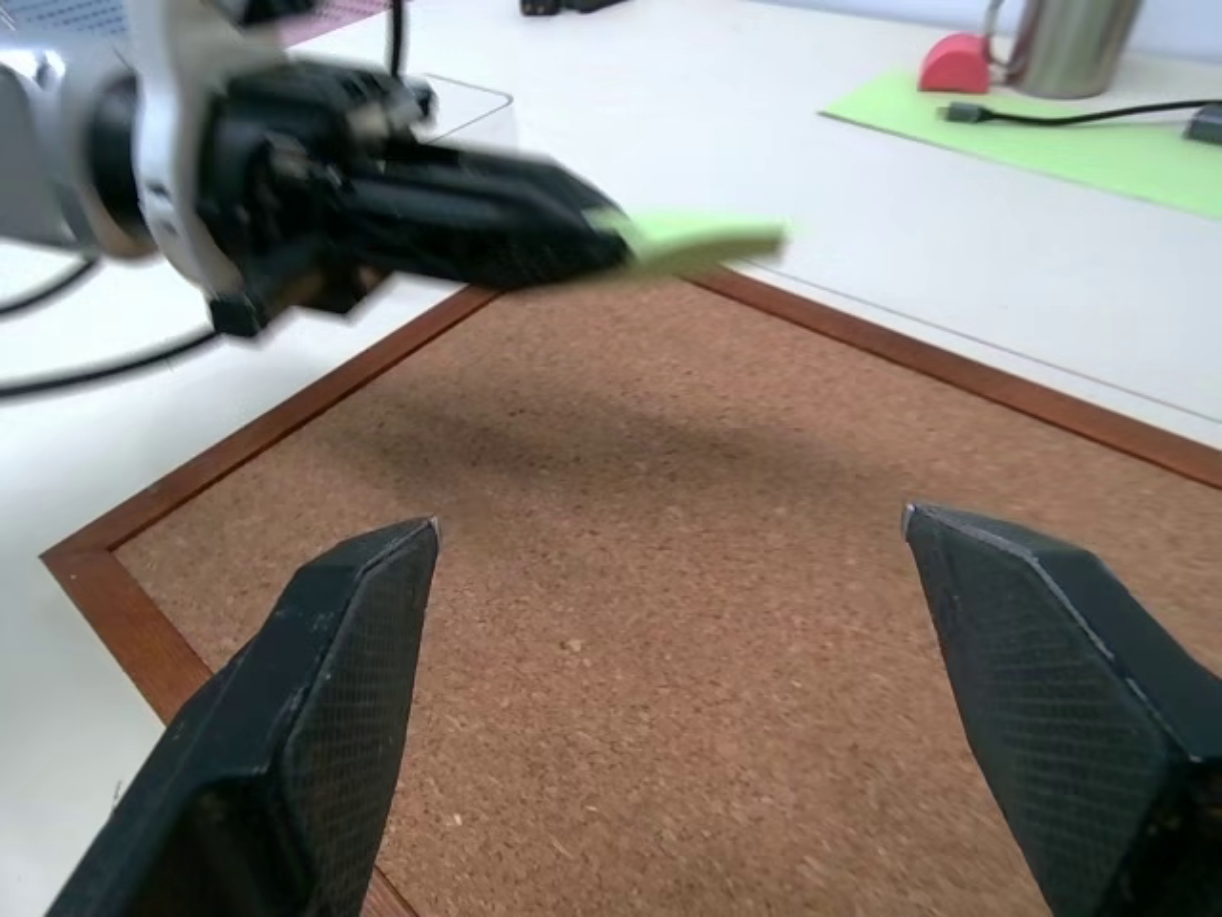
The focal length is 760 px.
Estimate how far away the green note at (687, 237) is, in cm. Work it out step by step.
Real size ≈ 1.5 cm
Opposite edges: (687, 214), (687, 274)
Size in pixels = 274 - 214 = 60 px
Distance = focal length * real size / size in pixels = 760 * 1.5 / 60 = 19.0 cm
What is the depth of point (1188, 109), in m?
0.479
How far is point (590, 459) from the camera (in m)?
0.283
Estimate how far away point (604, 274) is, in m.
0.185
